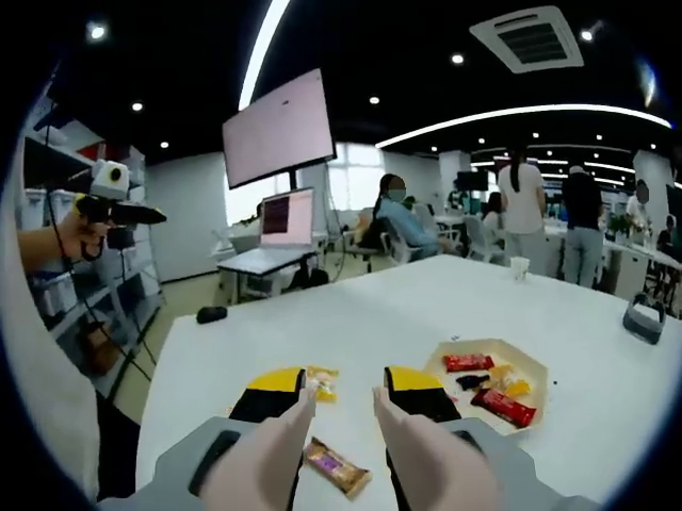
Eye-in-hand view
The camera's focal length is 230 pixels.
range to the tray located at 492,383: 23.6 cm
range the white table located at 352,319 to the yellow candy located at 322,383: 23.1 cm
deeper of the yellow candy located at 322,383 and the white table located at 352,319: The white table
camera range to the point at 167,295: 294.8 cm
the point at 502,165 z-depth: 204.4 cm
the point at 248,320 camera range: 54.1 cm
